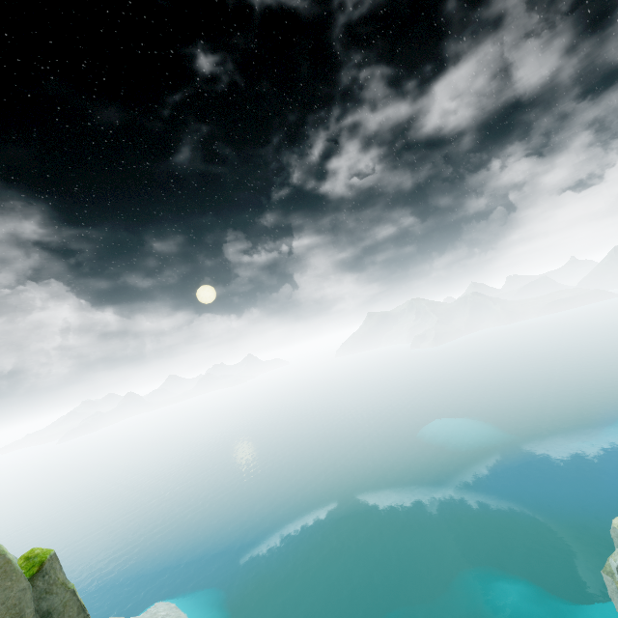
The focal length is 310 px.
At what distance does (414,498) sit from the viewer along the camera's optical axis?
74.3 meters

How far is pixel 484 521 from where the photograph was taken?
200 feet

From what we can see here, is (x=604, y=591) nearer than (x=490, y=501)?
Yes

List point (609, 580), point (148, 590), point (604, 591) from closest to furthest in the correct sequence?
point (609, 580)
point (604, 591)
point (148, 590)

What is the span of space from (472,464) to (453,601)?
138 feet

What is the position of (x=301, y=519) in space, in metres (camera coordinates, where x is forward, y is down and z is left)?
(75.81, 51.53, 1.78)

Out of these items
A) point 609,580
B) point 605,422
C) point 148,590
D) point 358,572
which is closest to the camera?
point 609,580

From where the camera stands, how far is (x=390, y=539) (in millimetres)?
62688

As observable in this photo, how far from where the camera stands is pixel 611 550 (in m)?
45.5

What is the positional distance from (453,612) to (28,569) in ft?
168

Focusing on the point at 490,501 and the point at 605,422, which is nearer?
the point at 490,501

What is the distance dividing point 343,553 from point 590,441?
58.7 metres

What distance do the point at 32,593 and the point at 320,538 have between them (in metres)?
75.5

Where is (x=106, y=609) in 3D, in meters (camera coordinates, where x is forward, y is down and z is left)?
(66.50, 64.73, 43.54)

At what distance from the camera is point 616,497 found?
2146 inches

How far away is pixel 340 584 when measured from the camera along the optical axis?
57750mm

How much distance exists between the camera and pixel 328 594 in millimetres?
57281

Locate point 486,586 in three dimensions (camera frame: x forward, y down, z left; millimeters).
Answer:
(41188, 37004, -23618)

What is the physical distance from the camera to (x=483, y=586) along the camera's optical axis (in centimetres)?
4144

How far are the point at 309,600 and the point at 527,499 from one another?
47.6 m

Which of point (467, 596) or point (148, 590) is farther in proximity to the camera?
point (148, 590)

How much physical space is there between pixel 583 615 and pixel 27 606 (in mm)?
51273

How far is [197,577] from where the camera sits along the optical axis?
215 feet
